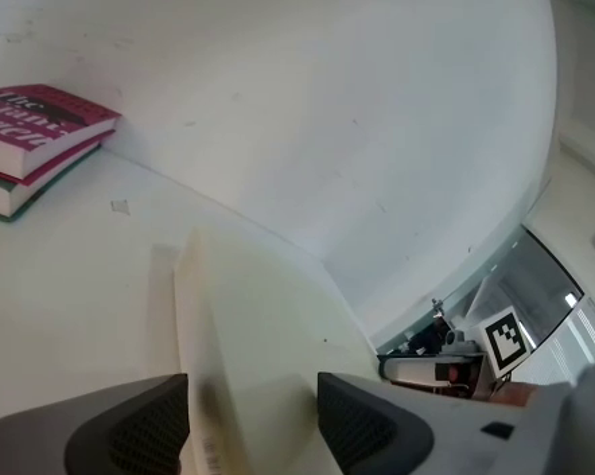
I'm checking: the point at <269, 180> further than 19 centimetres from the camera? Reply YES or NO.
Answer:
YES
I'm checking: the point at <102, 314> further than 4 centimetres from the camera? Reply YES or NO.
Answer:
YES
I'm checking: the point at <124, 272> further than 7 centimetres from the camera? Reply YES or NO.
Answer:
YES
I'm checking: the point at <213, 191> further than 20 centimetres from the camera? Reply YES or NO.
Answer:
YES
